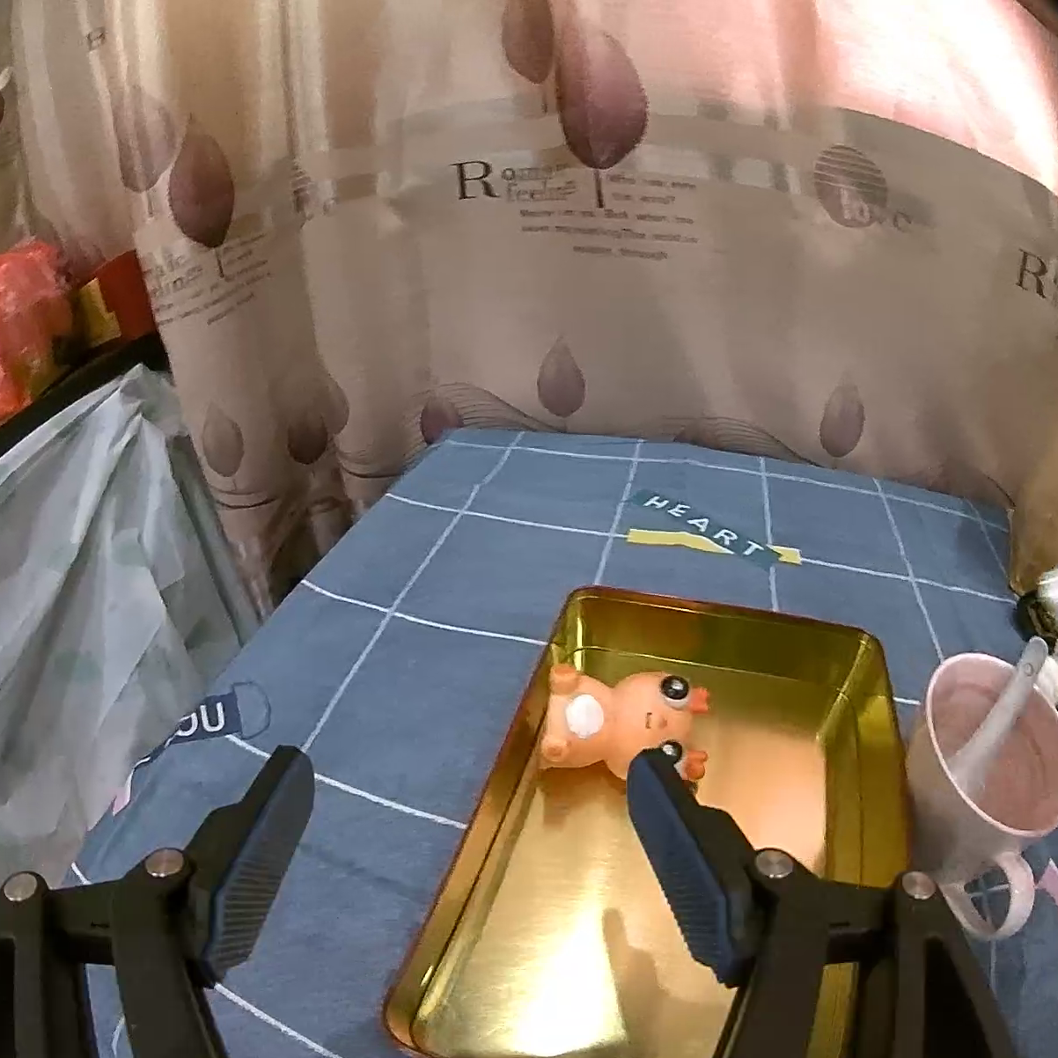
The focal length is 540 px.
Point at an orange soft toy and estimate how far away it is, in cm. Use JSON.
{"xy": [592, 723], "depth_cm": 22.3}
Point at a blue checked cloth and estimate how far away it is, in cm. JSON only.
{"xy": [431, 612], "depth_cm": 35.6}
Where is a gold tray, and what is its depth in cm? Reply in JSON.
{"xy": [548, 977], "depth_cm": 17.6}
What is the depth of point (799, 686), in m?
0.26
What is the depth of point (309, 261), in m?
0.43
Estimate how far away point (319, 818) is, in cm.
25.0
